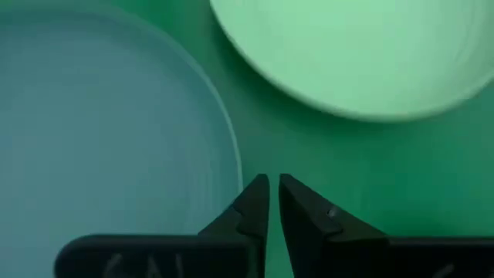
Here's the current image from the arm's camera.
<question>The large light green plate seen at (380, 60) is on the left or the right of the end effector?</question>
<answer>right</answer>
<question>Looking at this photo, what's the depth of the large light green plate seen at (380, 60) in millimetres? A rough figure will do. Just the number.</question>
<answer>198</answer>
<question>How far is the large light green plate seen at (380, 60) displaced vertically from the end effector's aim, in the end effector frame in millimetres? A rough figure will do. Just the number. Positive means up.</question>
<answer>46</answer>
